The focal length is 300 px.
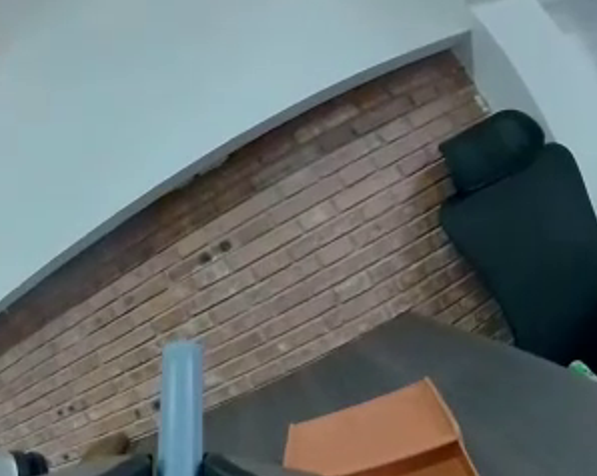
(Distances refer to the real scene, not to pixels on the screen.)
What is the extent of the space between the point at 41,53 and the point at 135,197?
637 mm

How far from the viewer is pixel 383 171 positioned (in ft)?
3.179

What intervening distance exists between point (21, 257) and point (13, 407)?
67.7 cm

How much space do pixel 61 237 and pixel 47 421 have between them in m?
0.745

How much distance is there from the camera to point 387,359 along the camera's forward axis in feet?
2.354

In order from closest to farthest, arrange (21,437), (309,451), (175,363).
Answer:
(175,363)
(309,451)
(21,437)

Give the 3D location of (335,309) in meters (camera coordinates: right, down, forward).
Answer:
(0.114, 0.204, 0.910)

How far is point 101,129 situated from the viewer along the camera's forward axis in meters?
0.714

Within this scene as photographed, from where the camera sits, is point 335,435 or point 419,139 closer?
point 335,435

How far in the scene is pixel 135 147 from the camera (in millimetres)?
727

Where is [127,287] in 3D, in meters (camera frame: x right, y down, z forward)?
(-0.515, 0.137, 0.813)

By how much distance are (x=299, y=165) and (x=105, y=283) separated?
698mm

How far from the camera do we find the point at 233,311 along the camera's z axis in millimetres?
864

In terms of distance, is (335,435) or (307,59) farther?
(307,59)

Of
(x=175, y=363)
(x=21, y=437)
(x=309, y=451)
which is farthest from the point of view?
(x=21, y=437)

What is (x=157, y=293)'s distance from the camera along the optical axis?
2.721 ft

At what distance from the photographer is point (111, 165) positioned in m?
0.711

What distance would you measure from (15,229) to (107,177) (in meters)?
0.344

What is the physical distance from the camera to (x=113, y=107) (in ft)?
2.382

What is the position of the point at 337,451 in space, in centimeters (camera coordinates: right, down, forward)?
(7.6, 29.0, 37.6)

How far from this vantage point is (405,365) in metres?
0.659

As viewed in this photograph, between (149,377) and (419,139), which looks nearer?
(149,377)

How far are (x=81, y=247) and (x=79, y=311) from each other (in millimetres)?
241
